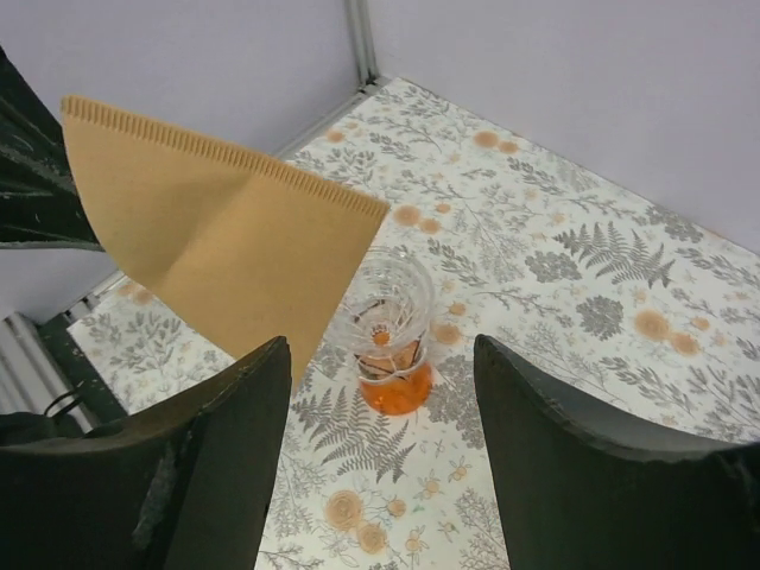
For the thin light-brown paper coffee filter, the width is 4.2 inches.
